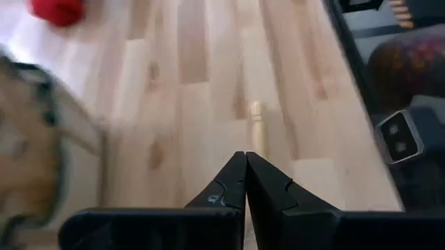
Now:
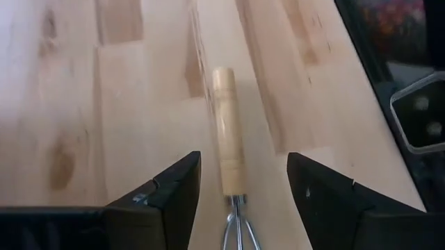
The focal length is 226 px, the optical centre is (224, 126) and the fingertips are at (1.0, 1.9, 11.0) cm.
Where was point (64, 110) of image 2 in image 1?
[158, 124]
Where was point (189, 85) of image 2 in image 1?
[236, 111]
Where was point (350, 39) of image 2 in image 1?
[353, 82]
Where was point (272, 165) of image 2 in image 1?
[288, 168]
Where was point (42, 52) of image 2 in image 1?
[146, 89]
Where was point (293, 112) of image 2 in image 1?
[305, 133]
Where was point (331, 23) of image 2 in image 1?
[339, 71]
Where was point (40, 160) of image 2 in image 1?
[145, 153]
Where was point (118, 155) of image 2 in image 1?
[190, 153]
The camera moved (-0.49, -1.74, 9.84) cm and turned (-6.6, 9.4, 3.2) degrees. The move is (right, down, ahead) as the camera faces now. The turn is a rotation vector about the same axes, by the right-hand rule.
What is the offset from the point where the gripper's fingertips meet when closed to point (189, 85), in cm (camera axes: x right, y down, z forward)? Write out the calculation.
Same point in image 1: (236, 111)
Lens distortion: small
Corrected for the turn = (236, 111) rotated by (6.6, -9.4, -3.2) degrees = (197, 85)
Parallax in x = 197 - 189 = 8 px, too small to triangulate
Depth ≈ 19.6 cm
Right of the camera = (x - centre x) · depth / focal length = (189 - 224) · 19.6 / 226 = -3.0 cm
Down from the camera = (y - centre y) · depth / focal length = (85 - 126) · 19.6 / 226 = -3.6 cm
From the fingertips = (right, down, depth) - fingertips = (-3.0, -3.6, 19.6) - (1.0, 1.9, 11.0) = (-4.0, -5.5, 8.6) cm
Between the fingers? no
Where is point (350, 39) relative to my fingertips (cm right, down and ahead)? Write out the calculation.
Same point in image 1: (353, 82)
Lens distortion: small
Corrected for the turn = (353, 82) rotated by (6.6, -9.4, -3.2) degrees = (308, 53)
Parallax in x = 308 - 350 = -42 px
Pixels from centre = 308 - 224 = 84 px
Depth = (focal length · move right - pixels from centre · move ahead) / parallax = (226 · (-0.49) - 84 · 9.84) / (-42) = (-110.74 - 826.56) / (-42) = -937.3 / (-42) = 22.3 cm
Right of the camera ≈ 12.6 cm
Down from the camera ≈ -8.7 cm
From the fingertips = (right, down, depth) - fingertips = (12.6, -8.7, 22.3) - (1.0, 1.9, 11.0) = (11.6, -10.6, 11.3) cm
Between the fingers? no
